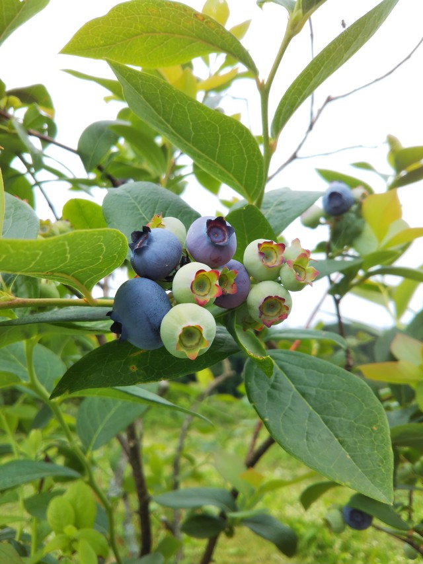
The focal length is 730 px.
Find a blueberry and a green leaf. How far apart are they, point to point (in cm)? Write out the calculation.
Blueberry: pixel (139, 313), depth ≈ 14.8 cm
Green leaf: pixel (137, 365), depth ≈ 16.6 cm
Difference across the image ≈ 1.3 cm
Depth difference = 16.6 - 14.8 = 1.8 cm
Distance = sqrt(difference across the image^2 + depth difference^2) = sqrt(1.3^2 + 1.8^2) = 2.2 cm
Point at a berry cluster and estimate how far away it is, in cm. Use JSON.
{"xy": [201, 283], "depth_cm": 15.0}
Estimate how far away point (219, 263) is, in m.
0.16
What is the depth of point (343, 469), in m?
0.16
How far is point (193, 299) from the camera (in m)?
0.15
